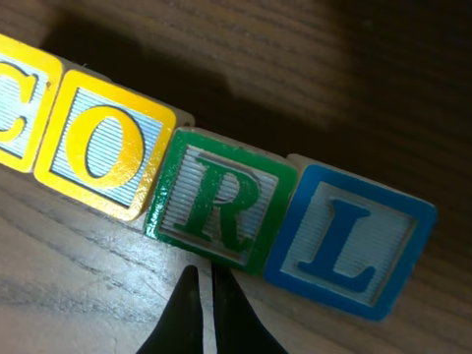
The yellow-faced cube located at <4, 75> is the target. Which way does the block located at <353, 235> have to move in the image to reach it, right or left?
left
To drag the block located at <353, 235> across to the yellow-faced cube located at <4, 75>, does it go up or down in the image?
up
Is a finger opening of 70 mm wide enough for the block located at <353, 235>?
Yep.
